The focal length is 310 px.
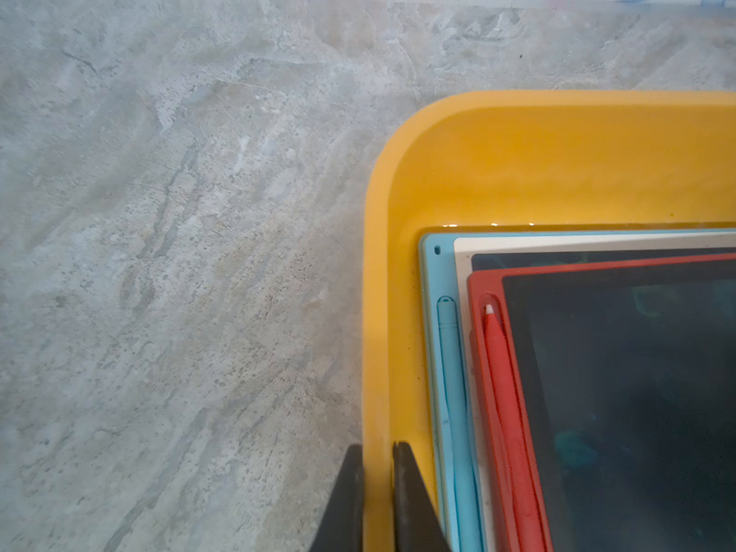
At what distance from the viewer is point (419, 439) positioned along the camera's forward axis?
14.4cm

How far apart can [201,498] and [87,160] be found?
0.622 feet

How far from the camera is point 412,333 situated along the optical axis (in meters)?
0.157

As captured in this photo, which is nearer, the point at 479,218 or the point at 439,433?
the point at 439,433

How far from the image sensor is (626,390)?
0.135m

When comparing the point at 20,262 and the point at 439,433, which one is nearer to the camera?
the point at 439,433

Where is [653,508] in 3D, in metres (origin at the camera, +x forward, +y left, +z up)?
(0.124, -0.121, -0.092)

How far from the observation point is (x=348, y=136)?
0.653ft

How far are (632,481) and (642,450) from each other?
0.044 ft

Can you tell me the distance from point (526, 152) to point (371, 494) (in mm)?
138

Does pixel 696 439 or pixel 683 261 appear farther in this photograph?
pixel 683 261

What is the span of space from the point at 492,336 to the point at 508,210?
6.7 centimetres

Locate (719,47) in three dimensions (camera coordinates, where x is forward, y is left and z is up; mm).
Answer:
(232, -278, 170)

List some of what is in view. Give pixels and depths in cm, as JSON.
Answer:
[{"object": "blue stylus", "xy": [447, 345], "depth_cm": 15.0}, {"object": "red stylus", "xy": [500, 363], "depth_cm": 13.8}, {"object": "white tablet", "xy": [461, 250], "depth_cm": 16.3}]

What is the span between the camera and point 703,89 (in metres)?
0.219

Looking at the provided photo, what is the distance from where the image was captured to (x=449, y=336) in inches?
5.94

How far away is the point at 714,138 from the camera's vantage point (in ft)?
0.426

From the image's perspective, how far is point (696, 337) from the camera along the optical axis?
5.58 inches
